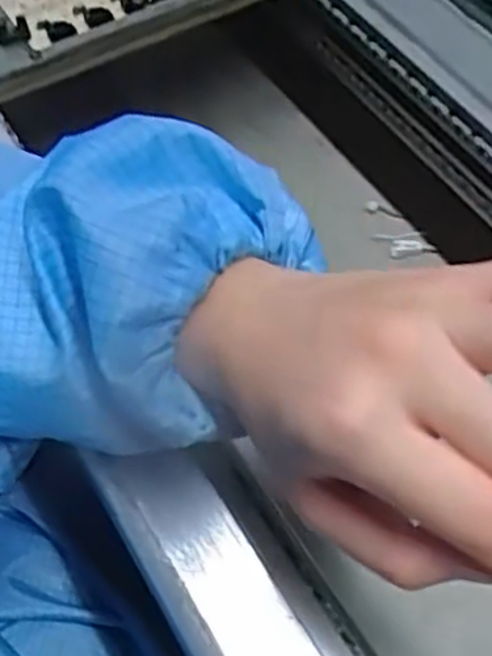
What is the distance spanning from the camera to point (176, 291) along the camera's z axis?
0.894 feet

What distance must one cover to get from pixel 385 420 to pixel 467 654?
237 millimetres

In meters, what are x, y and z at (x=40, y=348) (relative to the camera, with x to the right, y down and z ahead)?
(-0.072, 0.008, 0.297)

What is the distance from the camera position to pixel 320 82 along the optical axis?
582 millimetres

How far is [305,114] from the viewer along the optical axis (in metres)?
0.622

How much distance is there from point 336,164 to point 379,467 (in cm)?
43.1

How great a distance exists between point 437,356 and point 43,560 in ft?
1.305

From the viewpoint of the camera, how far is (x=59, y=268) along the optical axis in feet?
0.965

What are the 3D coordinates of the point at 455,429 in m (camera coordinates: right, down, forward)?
(0.053, 0.026, 0.210)

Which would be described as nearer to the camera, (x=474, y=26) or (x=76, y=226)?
(x=76, y=226)

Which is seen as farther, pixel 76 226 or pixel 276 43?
pixel 276 43

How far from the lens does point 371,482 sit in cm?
21.4

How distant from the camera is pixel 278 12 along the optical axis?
1.915ft

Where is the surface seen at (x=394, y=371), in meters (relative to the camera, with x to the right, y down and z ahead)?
(0.038, 0.011, 0.214)

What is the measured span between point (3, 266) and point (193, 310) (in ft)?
0.258

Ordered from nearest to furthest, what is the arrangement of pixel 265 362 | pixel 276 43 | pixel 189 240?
1. pixel 265 362
2. pixel 189 240
3. pixel 276 43

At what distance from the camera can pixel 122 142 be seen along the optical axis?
0.296 m

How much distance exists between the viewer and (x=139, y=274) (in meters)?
0.267

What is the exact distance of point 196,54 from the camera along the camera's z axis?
0.676m

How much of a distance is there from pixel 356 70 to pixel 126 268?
1.048ft

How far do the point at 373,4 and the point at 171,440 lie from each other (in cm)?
34.0

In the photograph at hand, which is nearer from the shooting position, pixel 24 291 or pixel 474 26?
pixel 24 291

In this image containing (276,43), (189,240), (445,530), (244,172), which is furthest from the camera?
(276,43)
